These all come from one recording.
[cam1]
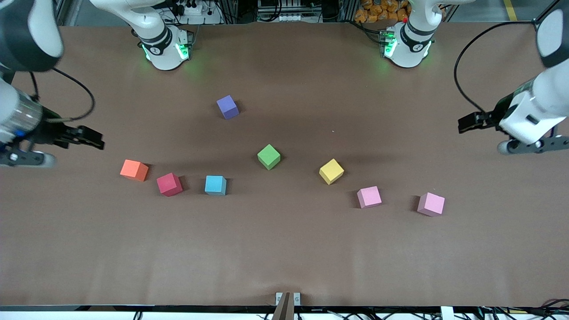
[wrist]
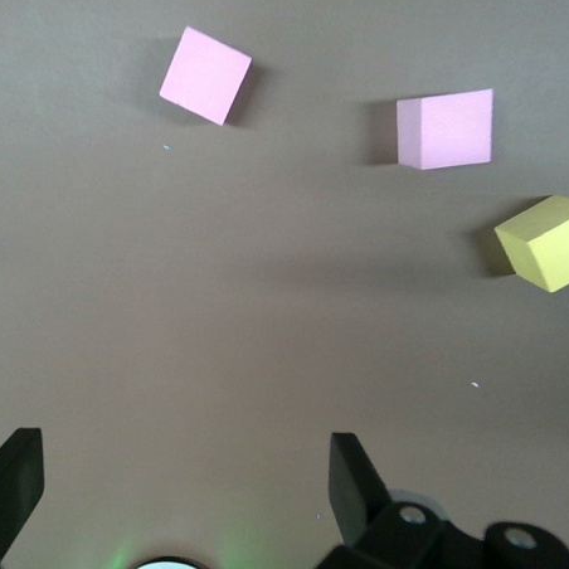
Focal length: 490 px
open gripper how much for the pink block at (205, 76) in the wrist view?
0.060 m.
